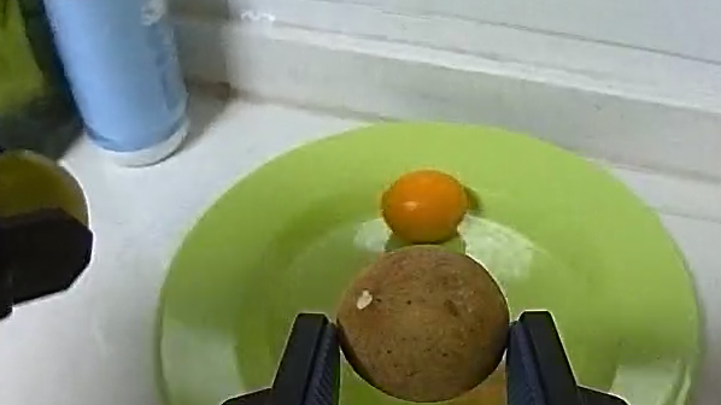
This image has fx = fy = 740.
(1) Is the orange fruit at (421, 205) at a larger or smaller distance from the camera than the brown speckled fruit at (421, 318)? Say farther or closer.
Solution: Farther.
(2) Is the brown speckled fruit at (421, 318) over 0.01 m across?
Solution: Yes.
